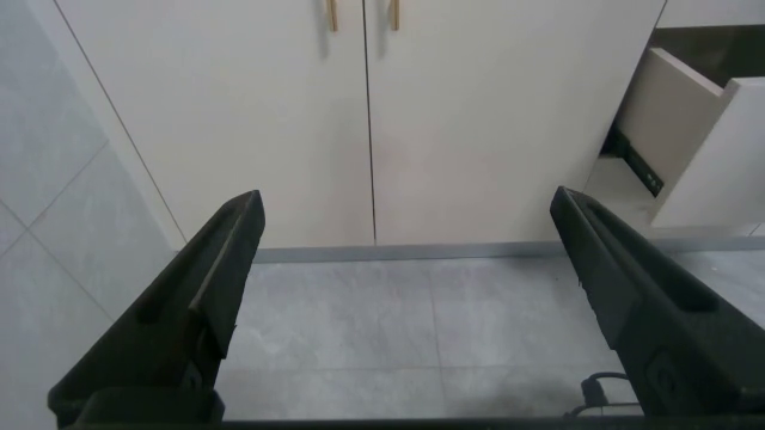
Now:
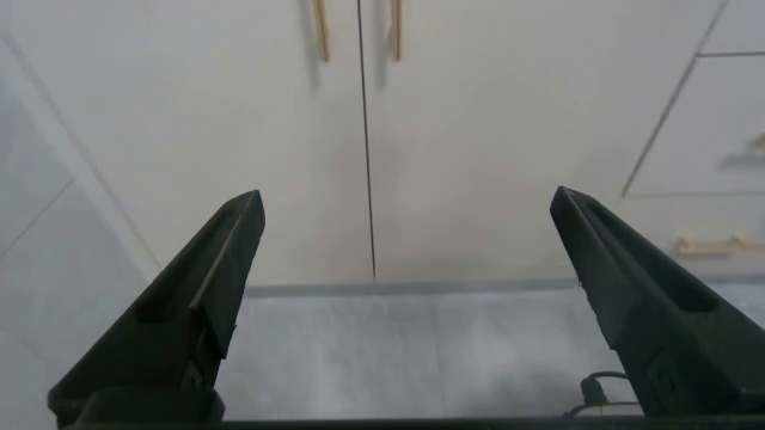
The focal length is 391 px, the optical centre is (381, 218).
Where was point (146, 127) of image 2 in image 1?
[175, 90]
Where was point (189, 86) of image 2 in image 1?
[215, 53]
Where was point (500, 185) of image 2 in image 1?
[487, 150]
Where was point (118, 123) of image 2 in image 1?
[152, 87]
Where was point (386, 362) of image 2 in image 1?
[384, 319]
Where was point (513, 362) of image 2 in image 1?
[501, 320]
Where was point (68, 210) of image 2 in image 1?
[104, 166]
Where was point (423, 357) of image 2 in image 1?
[419, 315]
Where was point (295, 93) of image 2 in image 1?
[307, 61]
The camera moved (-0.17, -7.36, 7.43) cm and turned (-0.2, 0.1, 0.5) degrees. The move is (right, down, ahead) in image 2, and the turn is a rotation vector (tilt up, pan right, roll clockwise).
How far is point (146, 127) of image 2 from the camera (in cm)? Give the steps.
Match in image 1: (175, 90)
Lens distortion: small
With the camera's turn undone = (175, 90) rotated by (0.2, -0.1, -0.5) degrees = (173, 90)
Shift in y = 90 - 127 = -37 px
Pixels from centre = 90 - 218 = -128 px
Depth = (focal length * move down - pixels from centre * move ahead) / shift = (391 * (-7.36) - (-128) * 7.43) / (-37) = (-2877.76 - (-951.04)) / (-37) = -1926.72 / (-37) = 52.1 cm
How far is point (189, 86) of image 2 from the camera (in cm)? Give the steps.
Match in image 1: (215, 53)
Lens distortion: small
With the camera's turn undone = (215, 53) rotated by (0.2, -0.1, -0.5) degrees = (213, 53)
Shift in y = 53 - 86 = -33 px
Pixels from centre = 53 - 218 = -165 px
Depth = (focal length * move down - pixels from centre * move ahead) / shift = (391 * (-7.36) - (-165) * 7.43) / (-33) = (-2877.76 - (-1225.95)) / (-33) = -1651.81 / (-33) = 50.1 cm
